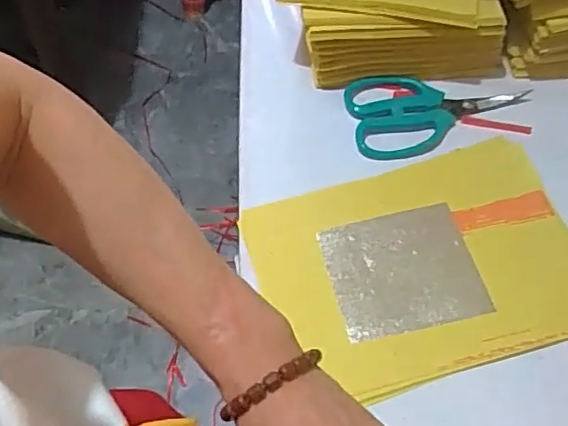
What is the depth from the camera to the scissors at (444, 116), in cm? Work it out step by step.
Edge pixels: (343, 92), (531, 91)
Actual span across the line of sight ≈ 15.6 cm
Span in pixels = √((531 − 343)² + (92 − 91)²) = 188 px
Focal length ≈ 600 px
Depth = focal length × actual span ÷ span in pixels = 600 × 15.6 ÷ 188 = 49.8 cm
